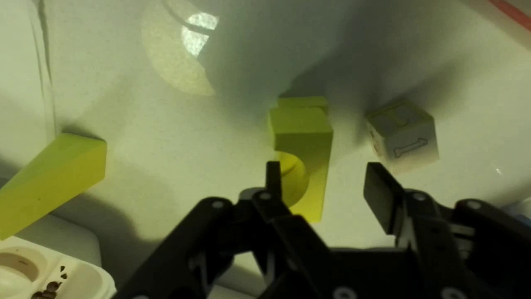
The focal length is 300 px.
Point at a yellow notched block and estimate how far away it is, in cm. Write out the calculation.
Location: (65, 169)
Edge pixels: (33, 159), (61, 204)
Size in pixels = √((61 - 33)² + (204 - 159)²) = 53 px
Real size ≈ 2.9 cm
Distance from the camera = focal length · real size / size in pixels = 300 · 2.9 / 53 = 16.4 cm
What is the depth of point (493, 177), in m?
0.23
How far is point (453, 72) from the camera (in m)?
0.18
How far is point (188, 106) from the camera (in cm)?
18.1
